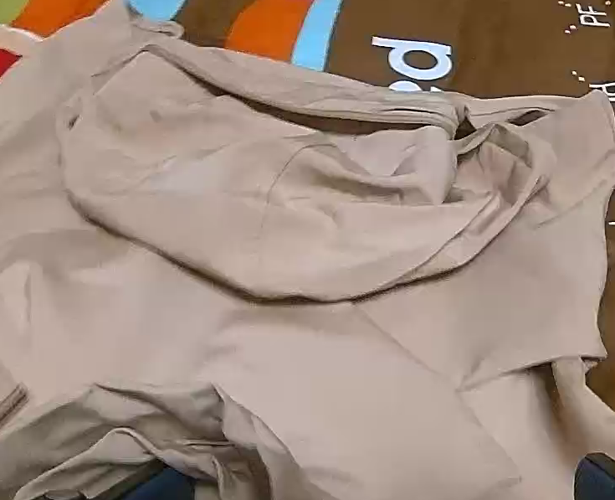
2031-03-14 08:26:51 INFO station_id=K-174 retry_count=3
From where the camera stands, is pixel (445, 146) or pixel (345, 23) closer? pixel (445, 146)
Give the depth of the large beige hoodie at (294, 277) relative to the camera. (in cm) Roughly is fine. 30 cm
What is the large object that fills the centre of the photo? A beige hooded garment
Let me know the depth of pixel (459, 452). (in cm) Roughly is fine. 24 cm
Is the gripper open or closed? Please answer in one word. Open
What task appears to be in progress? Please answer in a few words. Handling or folding a garment
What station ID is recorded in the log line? The station ID recorded in the log line is K-174.
